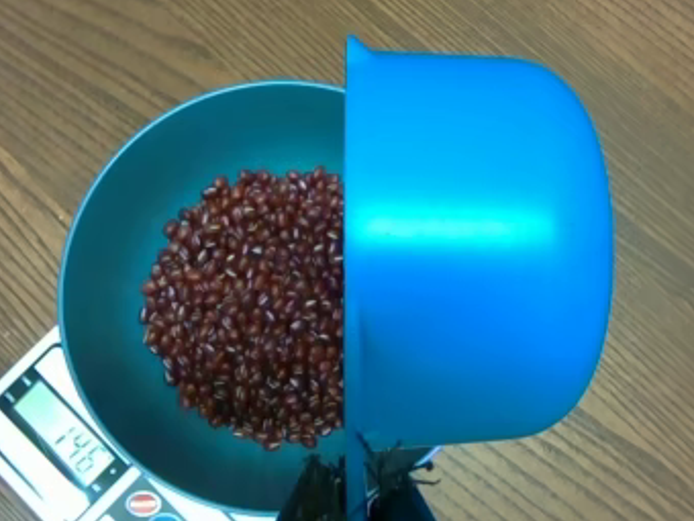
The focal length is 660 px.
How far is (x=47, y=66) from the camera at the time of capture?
375 millimetres

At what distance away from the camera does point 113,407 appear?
0.254 meters

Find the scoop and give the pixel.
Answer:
[472,264]

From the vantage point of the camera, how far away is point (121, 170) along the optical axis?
0.873 ft

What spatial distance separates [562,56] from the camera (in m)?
0.404

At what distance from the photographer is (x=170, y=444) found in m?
0.268

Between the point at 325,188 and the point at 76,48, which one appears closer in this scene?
the point at 325,188

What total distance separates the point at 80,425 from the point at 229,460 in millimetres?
85

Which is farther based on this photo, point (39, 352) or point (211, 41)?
point (211, 41)

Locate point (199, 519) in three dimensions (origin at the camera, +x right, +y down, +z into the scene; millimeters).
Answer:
(-69, 121, 312)

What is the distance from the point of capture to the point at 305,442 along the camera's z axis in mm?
295

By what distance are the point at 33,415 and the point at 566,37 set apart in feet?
1.203

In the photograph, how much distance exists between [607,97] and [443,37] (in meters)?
0.107

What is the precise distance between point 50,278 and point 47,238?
0.022 m

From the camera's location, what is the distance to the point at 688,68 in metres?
0.409

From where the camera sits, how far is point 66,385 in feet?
1.049

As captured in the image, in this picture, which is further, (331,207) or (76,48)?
(76,48)

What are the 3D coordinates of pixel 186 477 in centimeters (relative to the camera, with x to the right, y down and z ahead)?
(-5.9, 8.1, 24.9)
